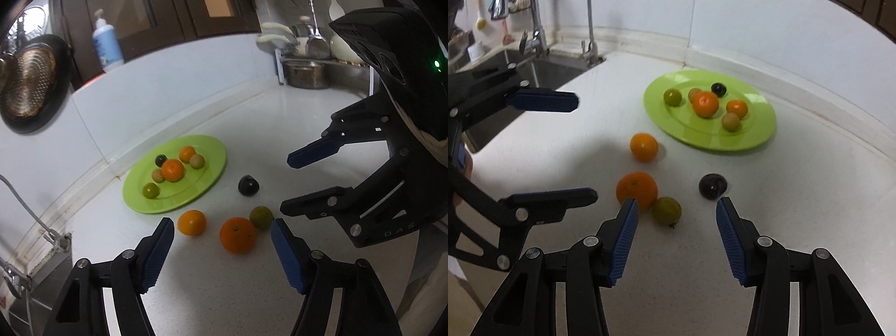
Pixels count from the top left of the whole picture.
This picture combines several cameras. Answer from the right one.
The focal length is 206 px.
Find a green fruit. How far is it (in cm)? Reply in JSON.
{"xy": [667, 210], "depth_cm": 18.2}
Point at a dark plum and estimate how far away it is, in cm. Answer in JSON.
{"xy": [713, 186], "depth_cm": 20.5}
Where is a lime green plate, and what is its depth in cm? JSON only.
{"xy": [760, 124], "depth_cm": 29.7}
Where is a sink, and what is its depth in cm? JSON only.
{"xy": [518, 74], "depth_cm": 12.3}
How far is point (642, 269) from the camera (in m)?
0.161
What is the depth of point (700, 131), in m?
0.284
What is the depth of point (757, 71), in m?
0.389
